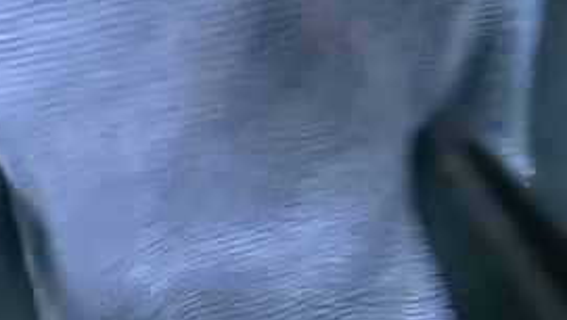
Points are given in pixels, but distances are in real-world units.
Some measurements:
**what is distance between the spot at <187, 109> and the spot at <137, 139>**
Approximately 0.9 cm.

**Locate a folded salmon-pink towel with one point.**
I can't spot any folded salmon-pink towel.

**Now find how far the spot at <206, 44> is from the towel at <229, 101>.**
Approximately 1.0 cm.

